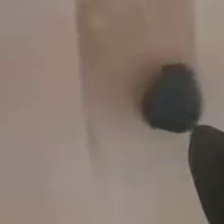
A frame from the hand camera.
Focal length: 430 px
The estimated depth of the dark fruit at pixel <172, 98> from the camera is 18.3 centimetres.
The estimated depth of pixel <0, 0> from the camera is 16.5 centimetres.
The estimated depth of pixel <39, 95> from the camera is 17.8 centimetres.
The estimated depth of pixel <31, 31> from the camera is 17.0 centimetres.
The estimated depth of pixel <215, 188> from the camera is 10.0 centimetres.
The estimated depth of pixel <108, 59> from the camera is 17.9 centimetres.
